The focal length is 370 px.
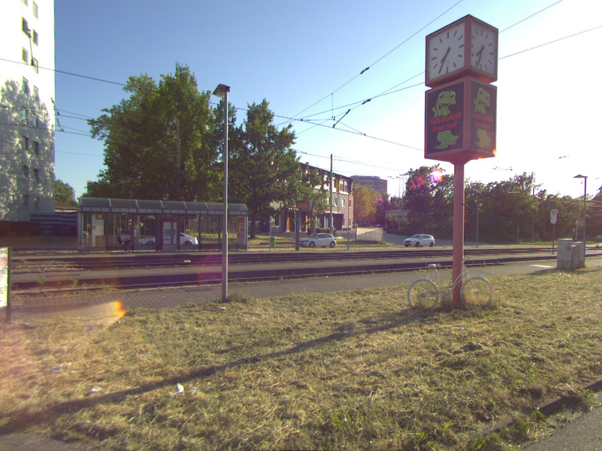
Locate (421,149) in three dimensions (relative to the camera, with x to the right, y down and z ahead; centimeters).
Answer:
(244, -147, 747)

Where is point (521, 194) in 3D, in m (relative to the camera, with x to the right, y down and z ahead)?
(43.10, -5.74, 71.74)

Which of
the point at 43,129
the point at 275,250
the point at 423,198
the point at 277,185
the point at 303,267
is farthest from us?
the point at 423,198

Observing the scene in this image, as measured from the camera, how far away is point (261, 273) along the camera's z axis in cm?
1343

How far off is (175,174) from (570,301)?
31.9 meters

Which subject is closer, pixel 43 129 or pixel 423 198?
pixel 43 129

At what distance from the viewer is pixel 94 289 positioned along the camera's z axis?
8455 mm

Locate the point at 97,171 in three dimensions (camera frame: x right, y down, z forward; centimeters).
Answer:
(-2385, -610, 4386)

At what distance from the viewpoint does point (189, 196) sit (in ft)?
125

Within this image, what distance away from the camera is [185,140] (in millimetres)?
38554

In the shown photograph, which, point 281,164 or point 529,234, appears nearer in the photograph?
point 281,164

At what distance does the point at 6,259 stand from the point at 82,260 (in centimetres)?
1258

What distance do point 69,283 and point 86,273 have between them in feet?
2.57

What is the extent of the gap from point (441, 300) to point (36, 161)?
160 ft

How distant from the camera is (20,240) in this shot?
2840 centimetres

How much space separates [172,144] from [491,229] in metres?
60.1

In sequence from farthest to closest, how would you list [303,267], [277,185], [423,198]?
1. [423,198]
2. [277,185]
3. [303,267]

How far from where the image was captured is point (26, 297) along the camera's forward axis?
764cm

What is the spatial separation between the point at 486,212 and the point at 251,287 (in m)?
72.0

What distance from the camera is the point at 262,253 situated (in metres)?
22.3

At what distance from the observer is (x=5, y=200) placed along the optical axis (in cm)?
3556

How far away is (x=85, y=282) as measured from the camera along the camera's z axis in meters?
10.6
